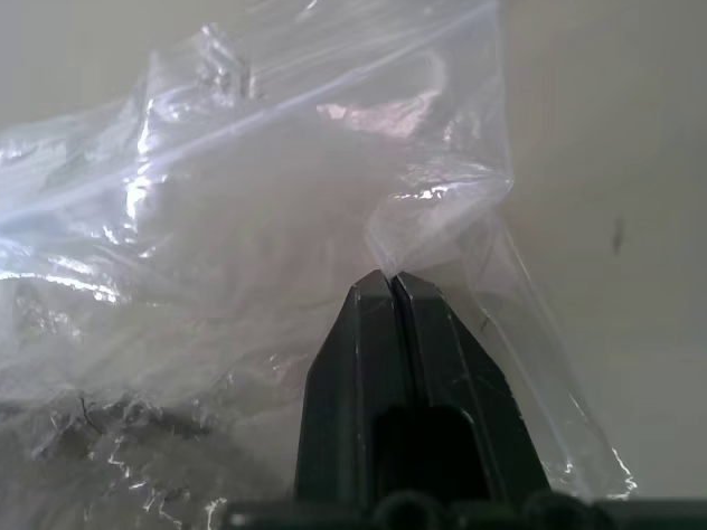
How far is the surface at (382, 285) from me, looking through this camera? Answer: Around 0.083 m
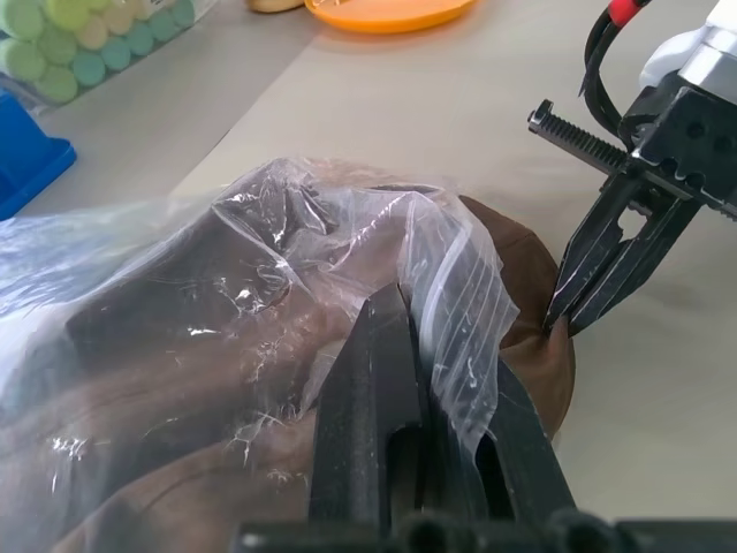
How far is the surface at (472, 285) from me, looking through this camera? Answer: Around 0.076 m
